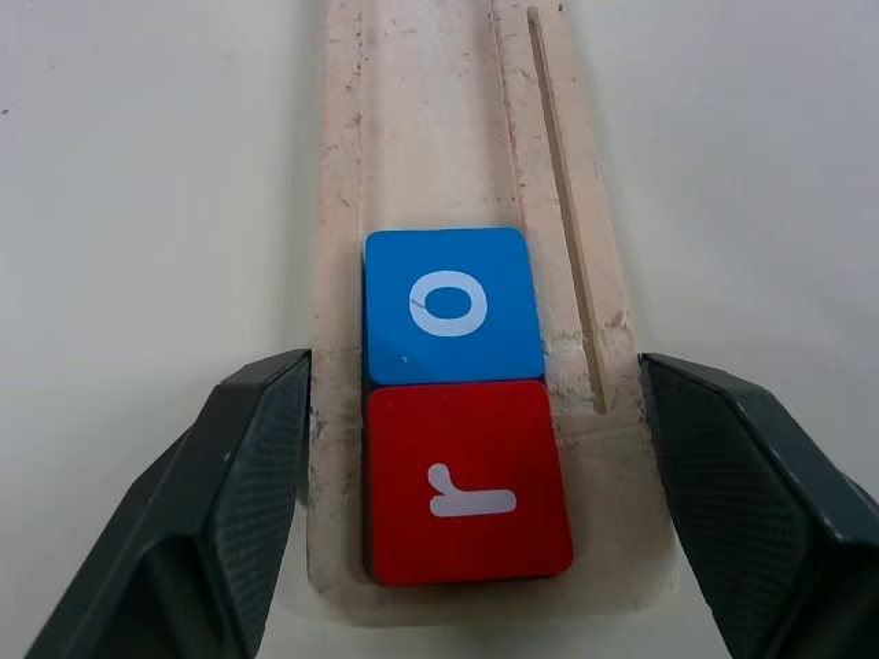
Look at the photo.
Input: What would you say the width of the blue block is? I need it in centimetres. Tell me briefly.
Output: 3.0 cm wide.
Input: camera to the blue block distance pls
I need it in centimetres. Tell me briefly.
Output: Looks like 9.7 cm.
